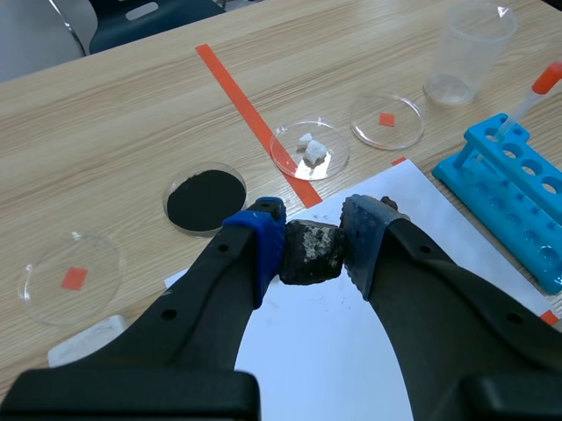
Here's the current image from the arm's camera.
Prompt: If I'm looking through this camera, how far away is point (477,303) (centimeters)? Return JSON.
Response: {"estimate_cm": 7.7}

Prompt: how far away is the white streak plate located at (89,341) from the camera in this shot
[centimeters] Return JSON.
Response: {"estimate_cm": 27.9}

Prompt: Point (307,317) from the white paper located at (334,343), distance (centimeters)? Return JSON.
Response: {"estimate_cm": 3.0}

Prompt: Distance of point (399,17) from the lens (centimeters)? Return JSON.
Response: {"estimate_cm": 53.9}

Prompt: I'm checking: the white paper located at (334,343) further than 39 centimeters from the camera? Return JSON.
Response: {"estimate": false}

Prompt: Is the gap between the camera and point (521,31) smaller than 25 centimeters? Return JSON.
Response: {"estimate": false}

